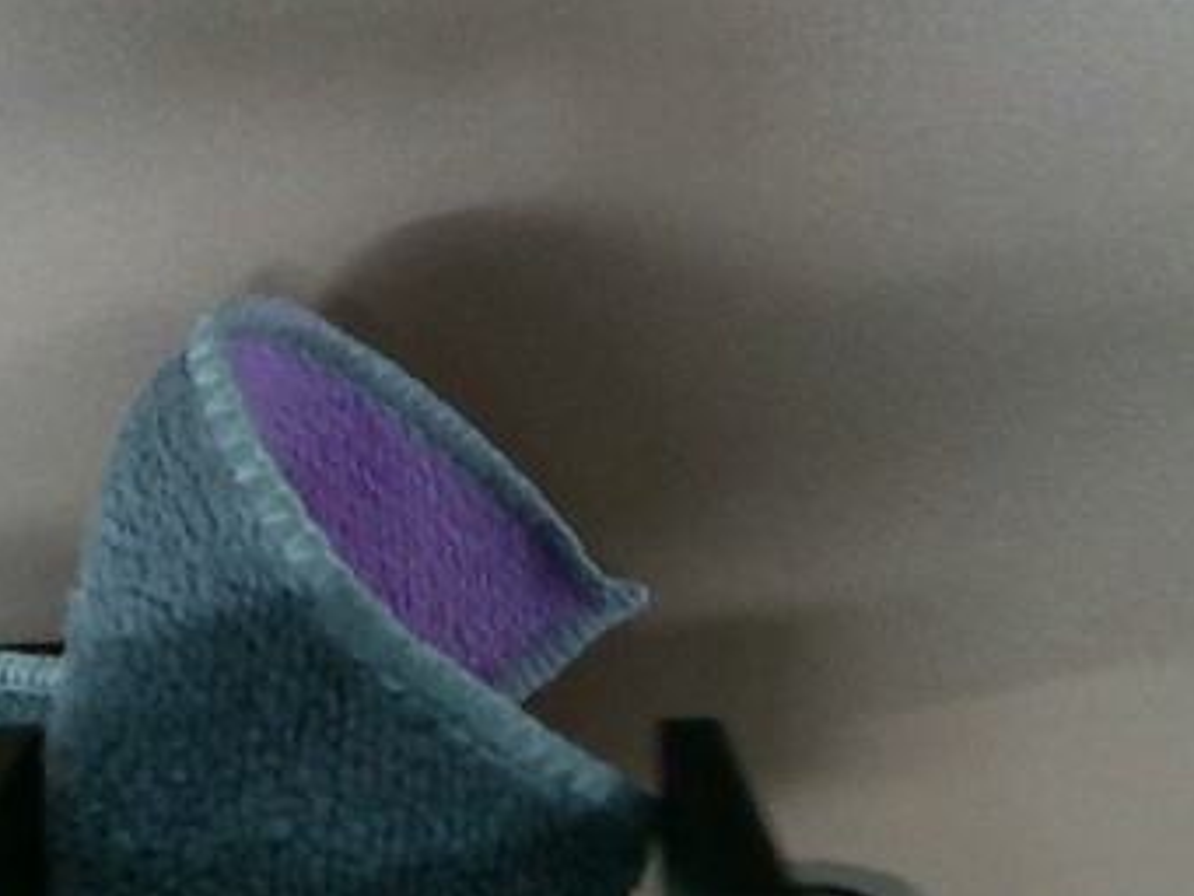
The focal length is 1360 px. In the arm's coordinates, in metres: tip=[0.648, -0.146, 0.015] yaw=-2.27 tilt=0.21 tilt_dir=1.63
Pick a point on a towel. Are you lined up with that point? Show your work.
Towel: pixel (320, 705)
Spot straight below the gripper: (356, 764)
Offset right in the image ≈ 0.004 m
Offset up in the image ≈ 0.028 m
Image right, in the arm's axes = (cos(yaw), sin(yaw)) = (cos(-2.27), sin(-2.27)) = (-0.644, -0.765)
Image up, in the arm's axes = (-sin(yaw), cos(yaw)) = (0.765, -0.644)
Move = offset right · image right + offset up · image up = 0.004 · (-0.644, -0.765) + 0.028 · (0.765, -0.644) = (0.019, -0.021) m
New position = tip + move = (0.648, -0.146) + (0.019, -0.021) = (0.667, -0.167) m
Distance to move = √(0.019² + (-0.021)²) = 0.028 m
Lined up (within 0.02 m)? 0.028 ≥ 0.02, so no
